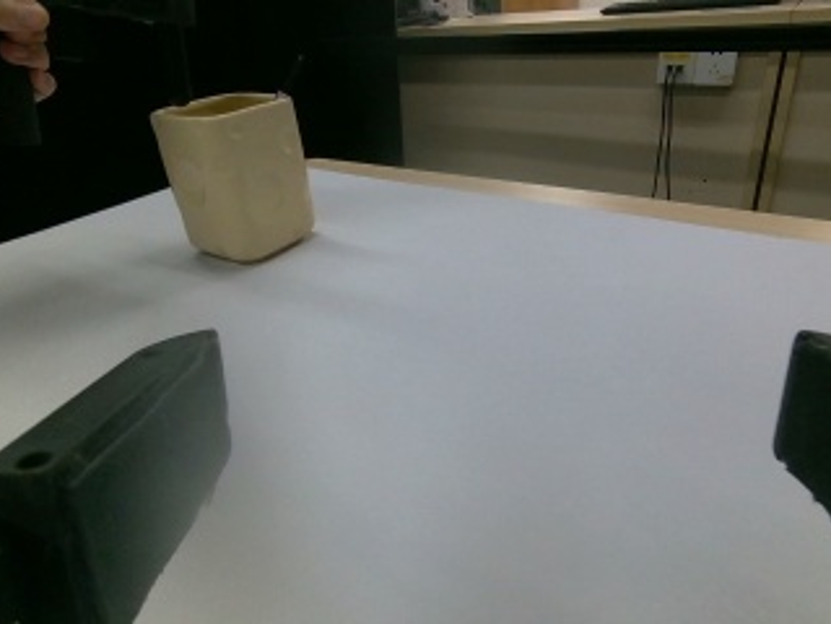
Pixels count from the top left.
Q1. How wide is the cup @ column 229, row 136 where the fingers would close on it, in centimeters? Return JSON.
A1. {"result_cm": 9.6}

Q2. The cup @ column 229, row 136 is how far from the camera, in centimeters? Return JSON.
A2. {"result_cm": 37.5}

